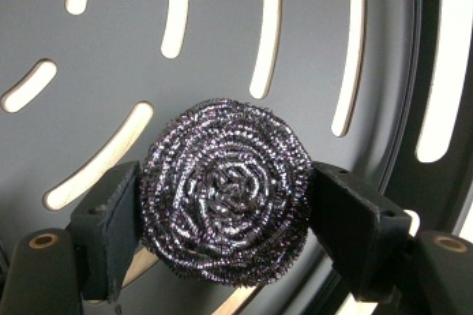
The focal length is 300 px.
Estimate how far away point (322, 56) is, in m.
0.131
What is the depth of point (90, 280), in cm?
6.8
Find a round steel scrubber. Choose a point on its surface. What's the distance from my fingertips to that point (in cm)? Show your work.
Where the fingertips would meet: pixel (224, 183), depth ≈ 11.4 cm
Round steel scrubber: pixel (228, 169), depth ≈ 7.8 cm
Forward = object depth - fingertip depth = 7.8 - 11.4 = -3.6 cm
Right of the fingertips ≈ -0.2 cm
Down from the fingertips ≈ -0.6 cm
Total distance = sqrt(forward^2 + right^2 + down^2) = sqrt((-3.6)^2 + (-0.2)^2 + (-0.6)^2) = 3.7 cm
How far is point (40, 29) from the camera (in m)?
0.116
